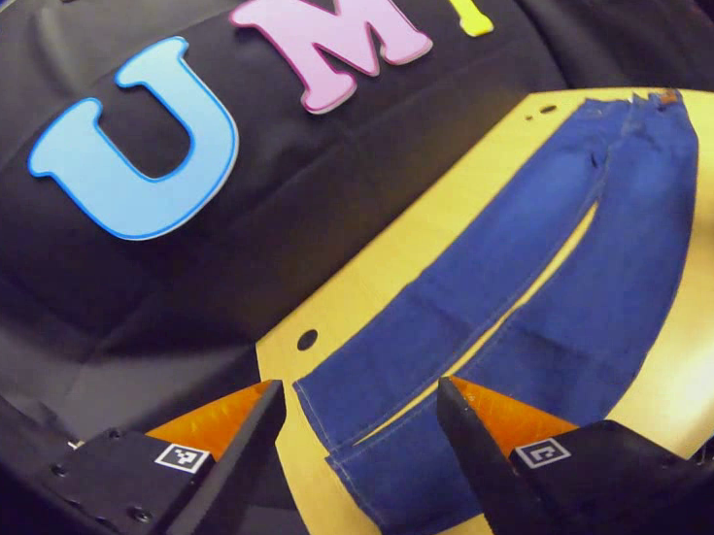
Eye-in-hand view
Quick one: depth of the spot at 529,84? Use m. 0.690
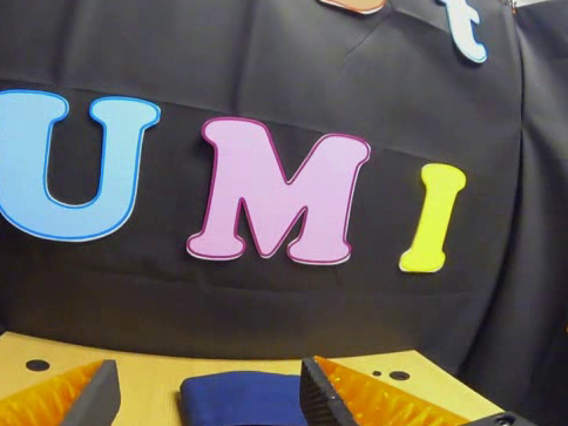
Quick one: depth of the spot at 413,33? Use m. 0.823
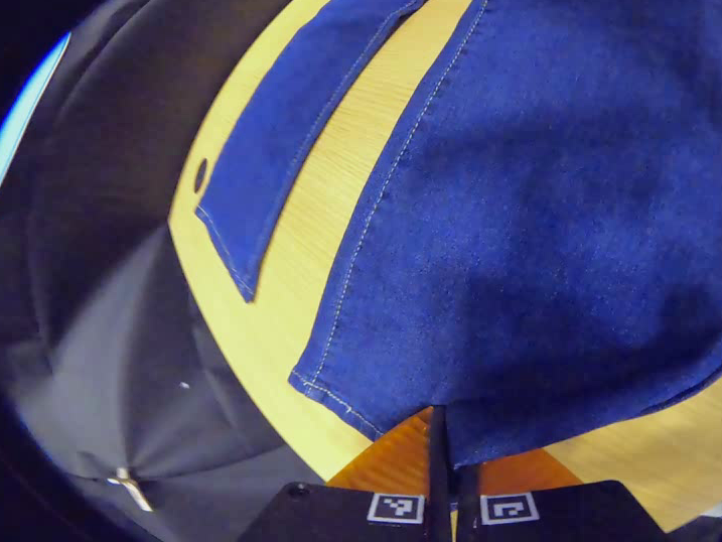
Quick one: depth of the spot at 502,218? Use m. 0.114
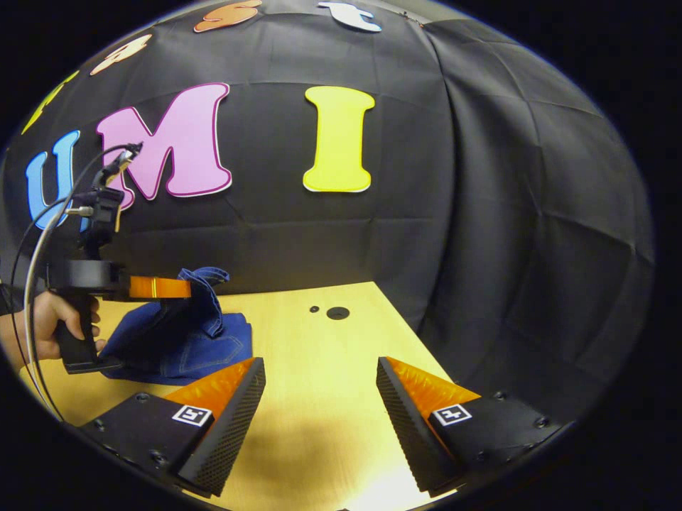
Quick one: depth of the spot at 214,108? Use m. 0.337
